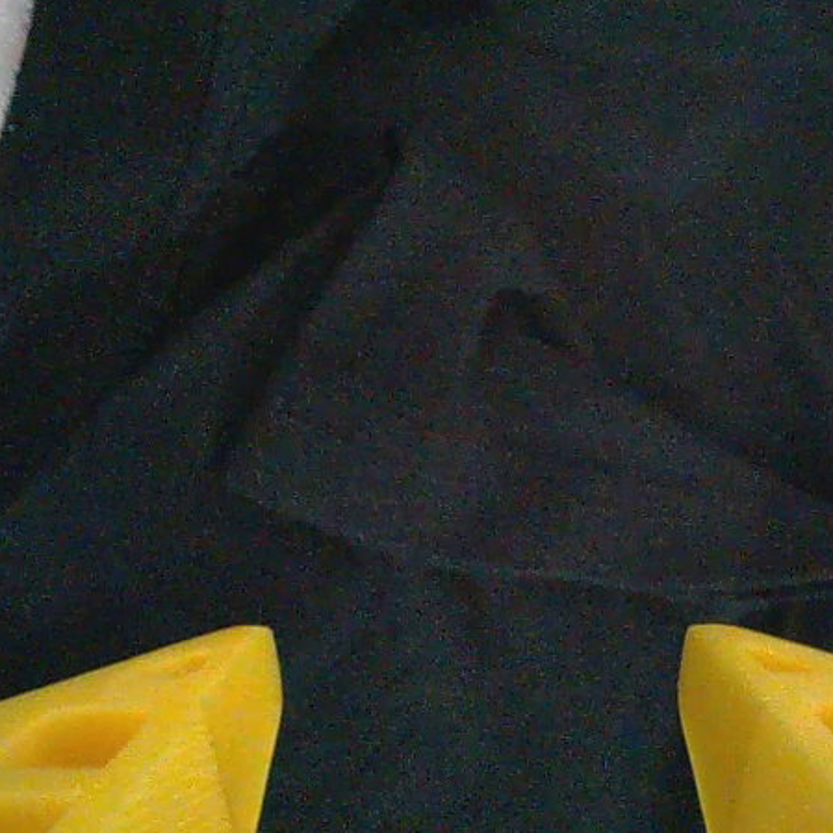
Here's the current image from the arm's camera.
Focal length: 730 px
1. Point the gripper at the shirt at pixel <691, 182>: going by the camera picture, up or down?
Up, toward the shirt at pixel <691, 182>.
2. How should I move, left or right, to get my gripper in line with the shirt at pixel <691, 182>?
For the shirt at pixel <691, 182>, it's right.
3. What's the along-axis gap between the gripper tips and the shirt at pixel <691, 182>, in m?
I'd say 0.111 m.
